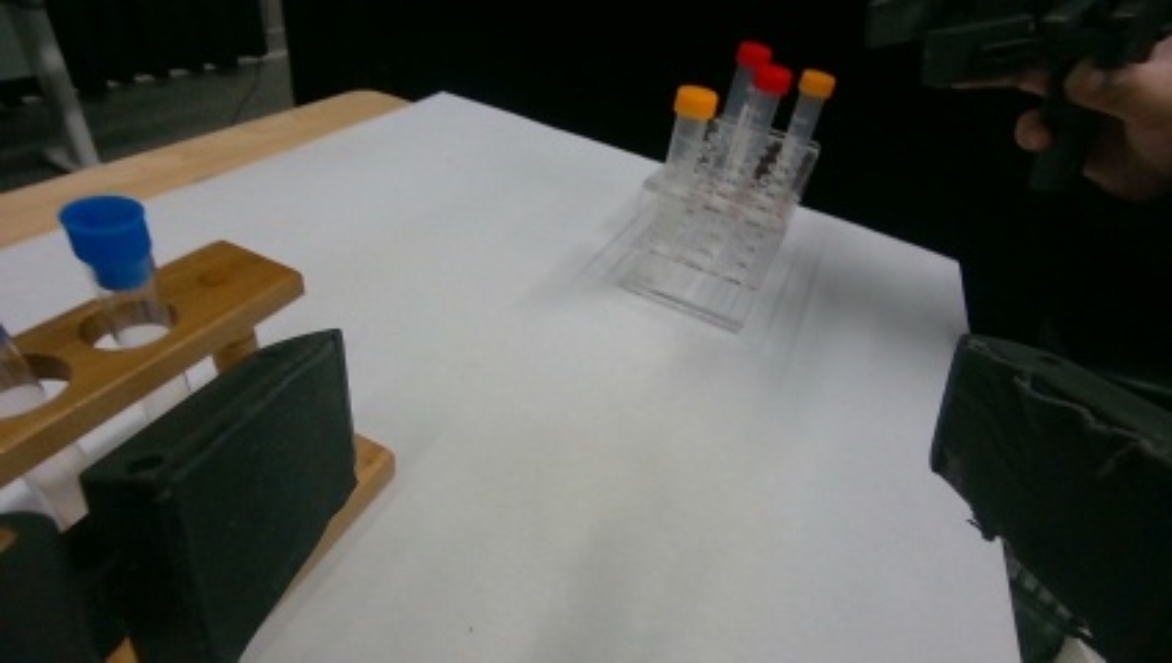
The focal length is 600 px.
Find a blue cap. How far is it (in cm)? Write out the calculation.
Location: (103, 219)
Edge pixels: (97, 197), (120, 288)
Size in pixels = √((120 − 97)² + (288 − 197)²) = 94 px
Physical size ≈ 2.2 cm
Distance = focal length × physical size / size in pixels = 600 × 2.2 / 94 = 14.0 cm
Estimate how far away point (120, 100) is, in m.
1.887
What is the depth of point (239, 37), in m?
2.206
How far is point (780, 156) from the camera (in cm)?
41.1
